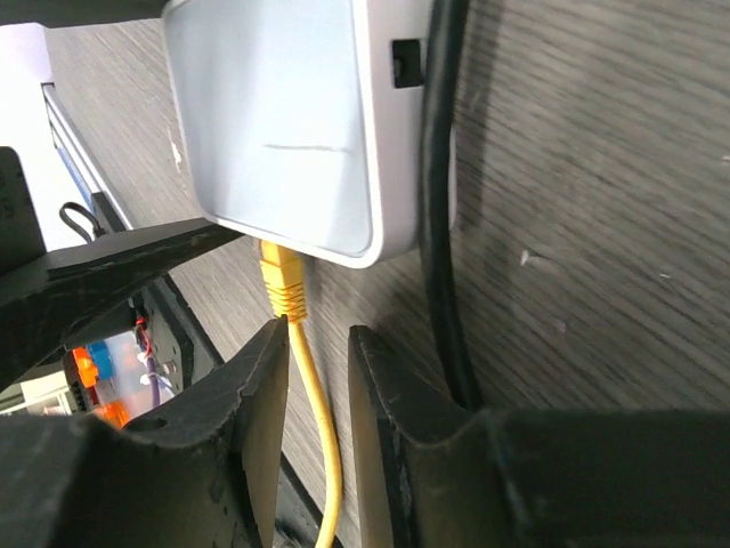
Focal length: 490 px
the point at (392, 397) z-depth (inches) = 3
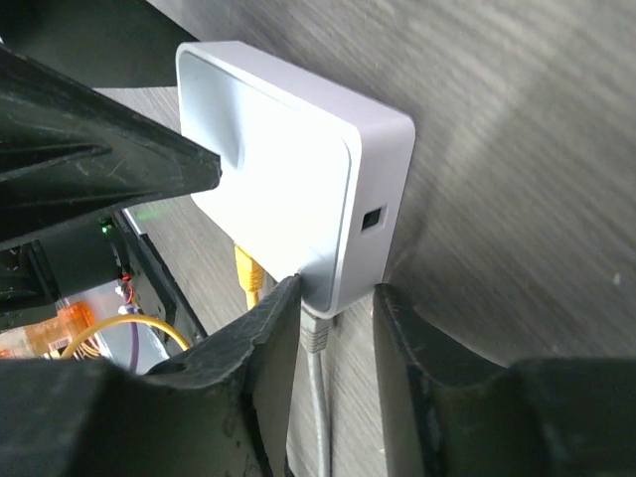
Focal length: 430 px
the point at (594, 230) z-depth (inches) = 4
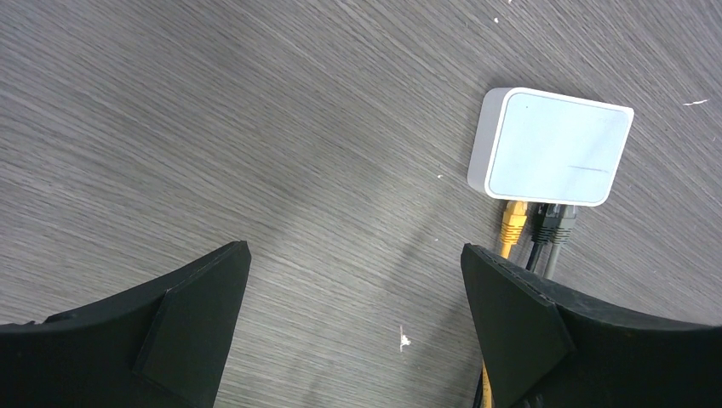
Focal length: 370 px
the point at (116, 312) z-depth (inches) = 3
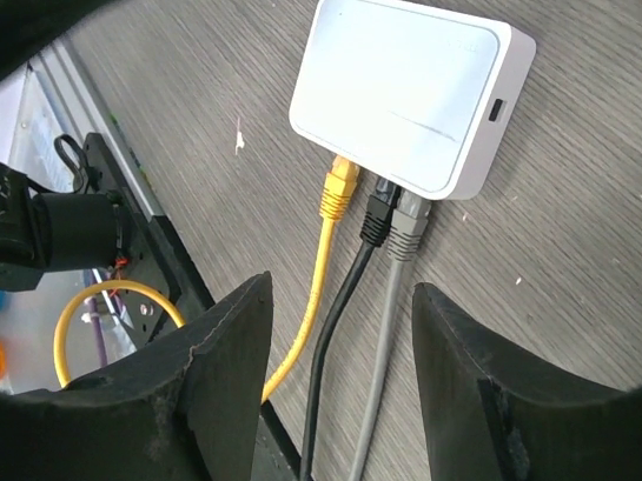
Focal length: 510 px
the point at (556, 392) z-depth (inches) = 3
